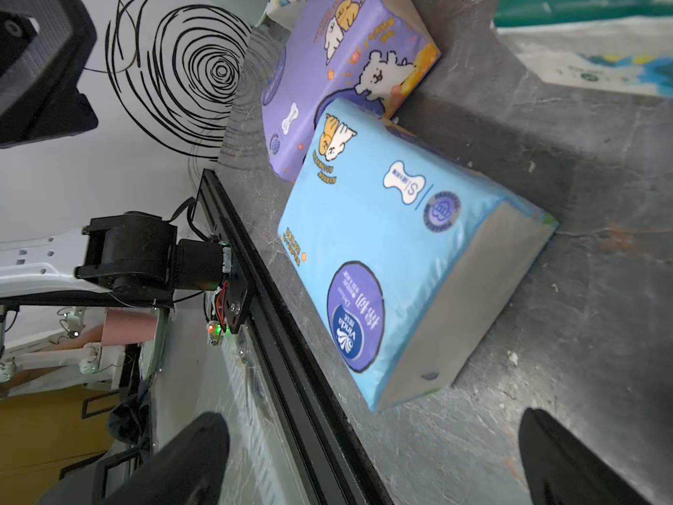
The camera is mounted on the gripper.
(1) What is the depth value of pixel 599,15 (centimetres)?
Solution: 8.0
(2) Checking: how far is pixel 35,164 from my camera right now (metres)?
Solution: 0.611
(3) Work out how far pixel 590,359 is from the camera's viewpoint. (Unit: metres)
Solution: 0.117
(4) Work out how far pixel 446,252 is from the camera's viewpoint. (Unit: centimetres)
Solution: 11.2
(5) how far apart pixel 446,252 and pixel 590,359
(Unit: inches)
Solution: 2.8
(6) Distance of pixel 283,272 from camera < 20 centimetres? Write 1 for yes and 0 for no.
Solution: 0
